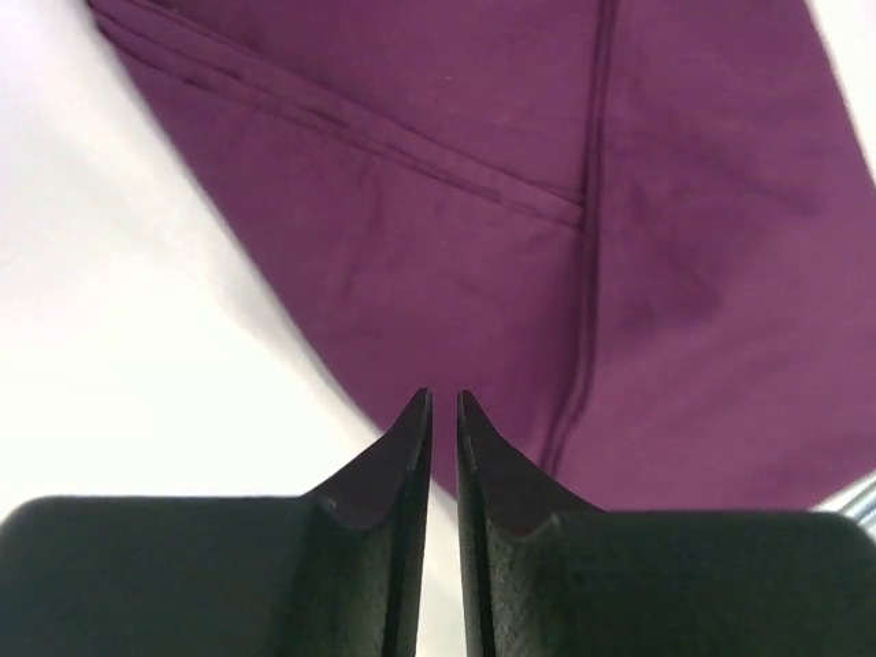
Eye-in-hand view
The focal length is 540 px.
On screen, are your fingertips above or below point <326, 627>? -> Above
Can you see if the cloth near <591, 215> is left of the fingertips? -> No
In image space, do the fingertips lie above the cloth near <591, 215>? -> No
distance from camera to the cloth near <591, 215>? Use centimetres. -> Roughly 26.8 centimetres
